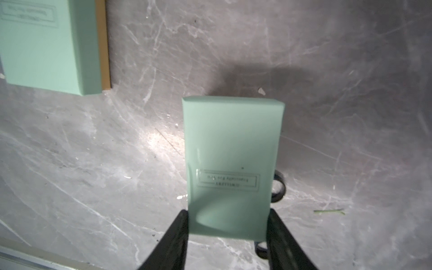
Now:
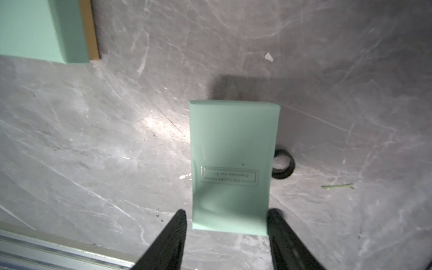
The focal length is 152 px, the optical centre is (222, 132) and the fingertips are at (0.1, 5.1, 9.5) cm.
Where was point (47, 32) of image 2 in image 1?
[68, 70]
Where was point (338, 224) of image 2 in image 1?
[332, 250]
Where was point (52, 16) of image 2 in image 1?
[75, 58]
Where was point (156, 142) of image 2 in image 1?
[156, 164]
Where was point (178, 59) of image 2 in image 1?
[181, 91]
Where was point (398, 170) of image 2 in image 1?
[386, 197]
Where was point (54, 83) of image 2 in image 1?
[68, 107]
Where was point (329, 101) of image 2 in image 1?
[317, 131]
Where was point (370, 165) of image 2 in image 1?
[359, 192]
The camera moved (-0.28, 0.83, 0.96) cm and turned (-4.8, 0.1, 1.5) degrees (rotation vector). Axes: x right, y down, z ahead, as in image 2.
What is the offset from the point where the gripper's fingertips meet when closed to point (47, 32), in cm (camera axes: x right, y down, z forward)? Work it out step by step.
In image 1: (68, 70)
Lens distortion: small
With the camera's turn undone = (68, 70) rotated by (4.8, -0.1, -1.5) degrees = (60, 59)
Parallax in y = 59 − 32 = 27 px
Pixels from centre = 59 − 132 = -73 px
Depth = (focal length × move down − pixels from centre × move ahead) ÷ parallax = (152 × 0.83 − (-73) × 0.96) ÷ 27 = (126.16 − (-70.08)) ÷ 27 = 196.24 ÷ 27 = 7.3 cm
Right of the camera ≈ -8.4 cm
Down from the camera ≈ -4.4 cm
Offset = (right, down, depth) − fingertips = (-8.4, -4.4, 7.3) − (0.1, 5.1, 9.5) = (-8.5, -9.5, -2.2) cm
Is that point where the fingertips would close? no
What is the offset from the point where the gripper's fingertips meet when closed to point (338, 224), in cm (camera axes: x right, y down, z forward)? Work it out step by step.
In image 1: (332, 250)
Lens distortion: small
With the camera's turn undone = (332, 250) rotated by (4.8, -0.1, -1.5) degrees = (328, 228)
Parallax in x = 328 − 338 = -10 px
Pixels from centre = 328 − 222 = 106 px
Depth = (focal length × move right − pixels from centre × move ahead) ÷ parallax = (152 × (-0.28) − 106 × 0.96) ÷ (-10) = (-42.56 − 101.76) ÷ (-10) = -144.32 ÷ (-10) = 14.4 cm
Right of the camera ≈ 10.9 cm
Down from the camera ≈ 8.2 cm
Offset = (right, down, depth) − fingertips = (10.9, 8.2, 14.4) − (0.1, 5.1, 9.5) = (10.8, 3.1, 4.9) cm
Is that point where the fingertips would close? no
